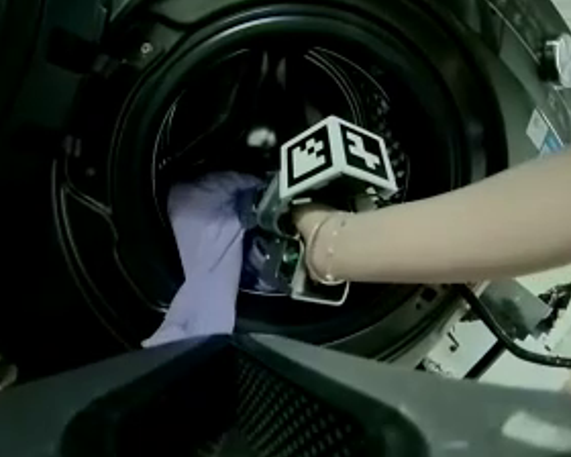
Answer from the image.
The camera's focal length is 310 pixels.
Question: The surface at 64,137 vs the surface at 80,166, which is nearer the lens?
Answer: That's the surface at 64,137.

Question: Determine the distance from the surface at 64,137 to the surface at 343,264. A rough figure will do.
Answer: 10 inches or so.

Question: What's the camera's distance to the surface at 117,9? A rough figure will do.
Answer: Its depth is about 8 inches.

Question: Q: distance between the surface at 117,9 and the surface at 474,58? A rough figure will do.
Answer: Close to 14 inches.

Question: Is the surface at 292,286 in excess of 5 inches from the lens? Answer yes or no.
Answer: yes

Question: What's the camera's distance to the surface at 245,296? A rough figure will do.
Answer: It's 16 inches away.

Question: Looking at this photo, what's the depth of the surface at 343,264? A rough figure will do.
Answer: About 10 inches.

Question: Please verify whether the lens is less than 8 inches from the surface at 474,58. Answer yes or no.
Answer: no

